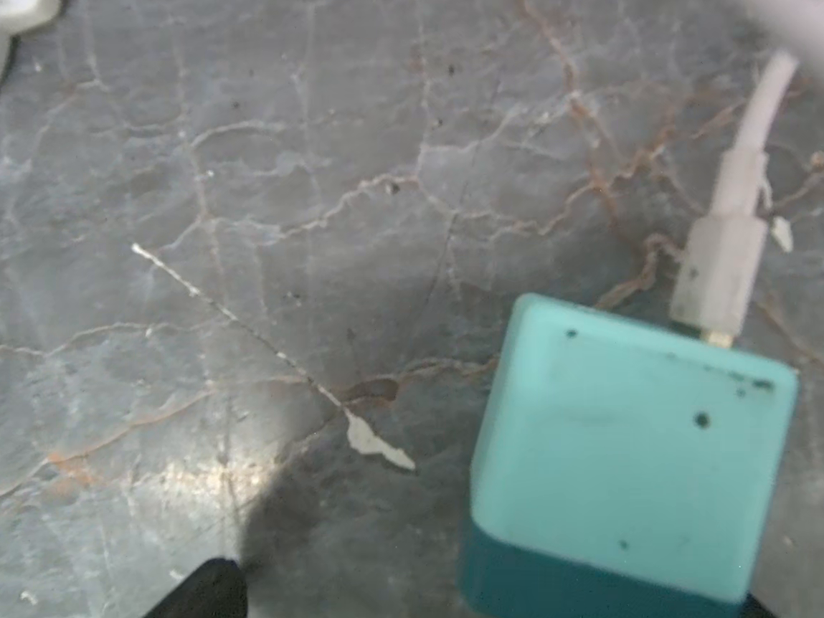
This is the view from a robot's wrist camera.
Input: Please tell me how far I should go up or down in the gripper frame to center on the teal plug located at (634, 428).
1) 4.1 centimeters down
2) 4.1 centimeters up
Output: 2
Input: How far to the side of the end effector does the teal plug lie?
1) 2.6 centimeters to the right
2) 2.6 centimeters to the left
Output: 1
